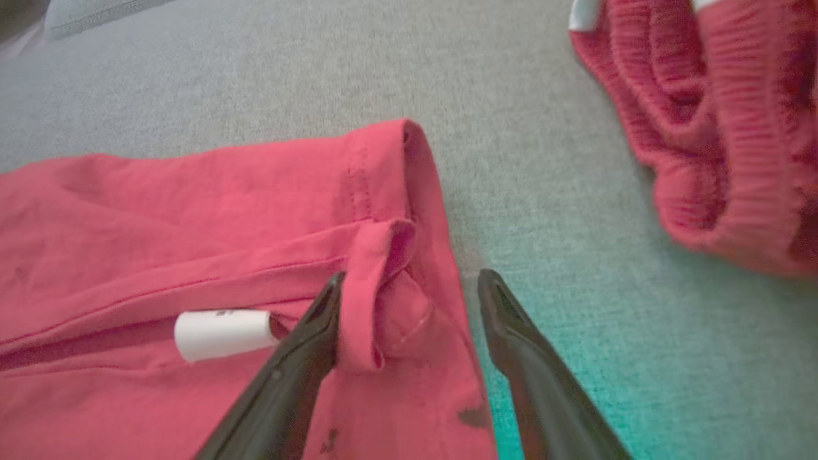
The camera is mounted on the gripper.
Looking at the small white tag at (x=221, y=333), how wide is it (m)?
0.014 meters
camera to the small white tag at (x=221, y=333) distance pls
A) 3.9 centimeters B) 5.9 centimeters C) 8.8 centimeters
C)
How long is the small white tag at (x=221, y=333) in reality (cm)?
2.8 centimeters
